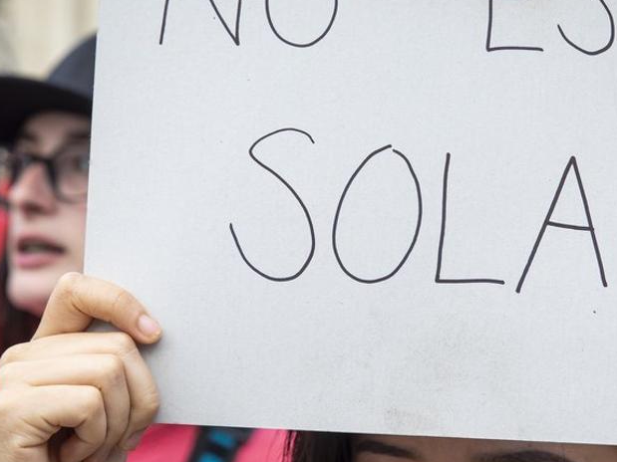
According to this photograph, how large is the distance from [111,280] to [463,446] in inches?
19.5

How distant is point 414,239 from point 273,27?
1.01 ft

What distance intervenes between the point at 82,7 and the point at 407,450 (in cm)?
2282

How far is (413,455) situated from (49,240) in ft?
4.07

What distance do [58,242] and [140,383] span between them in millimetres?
1218

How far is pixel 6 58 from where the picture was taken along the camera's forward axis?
726 inches

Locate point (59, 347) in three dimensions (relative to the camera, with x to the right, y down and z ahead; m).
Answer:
(-0.29, 0.14, 1.46)

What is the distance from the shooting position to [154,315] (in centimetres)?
147

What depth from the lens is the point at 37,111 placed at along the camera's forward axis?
275cm

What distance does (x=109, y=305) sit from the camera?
144 centimetres

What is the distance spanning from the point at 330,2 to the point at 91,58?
134 cm

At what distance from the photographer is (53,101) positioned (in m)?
2.67

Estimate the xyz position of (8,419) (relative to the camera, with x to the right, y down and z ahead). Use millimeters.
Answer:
(-351, 222, 1452)

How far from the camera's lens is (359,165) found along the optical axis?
1.45 meters

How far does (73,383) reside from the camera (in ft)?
4.67

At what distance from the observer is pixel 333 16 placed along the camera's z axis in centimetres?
147

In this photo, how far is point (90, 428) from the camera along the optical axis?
1430 millimetres

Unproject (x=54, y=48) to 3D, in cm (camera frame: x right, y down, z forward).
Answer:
(-484, -349, 2382)
